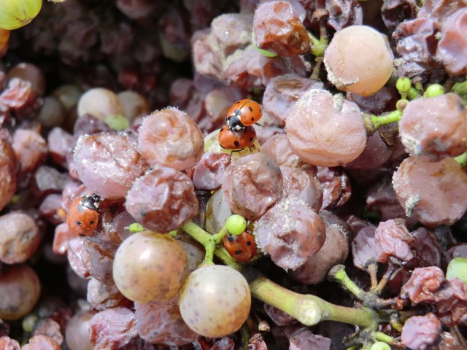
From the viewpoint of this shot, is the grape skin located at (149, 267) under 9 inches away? Yes.
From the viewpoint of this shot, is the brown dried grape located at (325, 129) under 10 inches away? Yes.
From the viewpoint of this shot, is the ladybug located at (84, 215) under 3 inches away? No.
